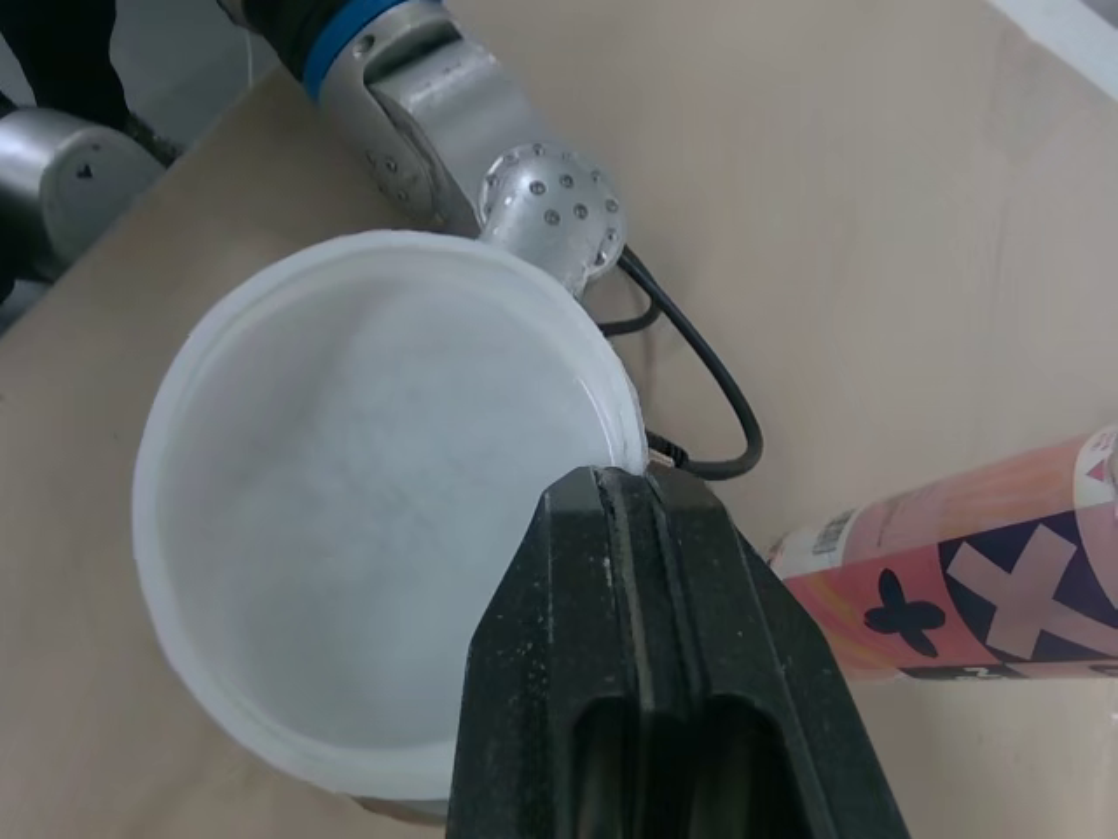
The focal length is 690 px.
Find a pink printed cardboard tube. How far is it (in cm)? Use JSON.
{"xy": [975, 575], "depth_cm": 20.5}
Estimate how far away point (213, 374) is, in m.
0.100
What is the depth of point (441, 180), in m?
0.246
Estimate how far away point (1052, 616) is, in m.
0.188
